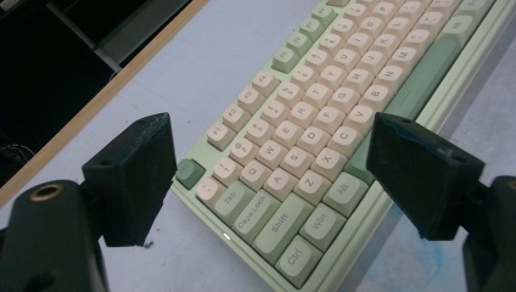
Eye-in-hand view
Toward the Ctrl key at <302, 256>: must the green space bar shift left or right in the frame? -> Left
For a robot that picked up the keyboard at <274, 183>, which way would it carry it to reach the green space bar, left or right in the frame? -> Right
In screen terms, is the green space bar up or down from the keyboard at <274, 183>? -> Up
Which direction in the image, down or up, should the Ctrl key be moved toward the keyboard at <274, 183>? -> Up
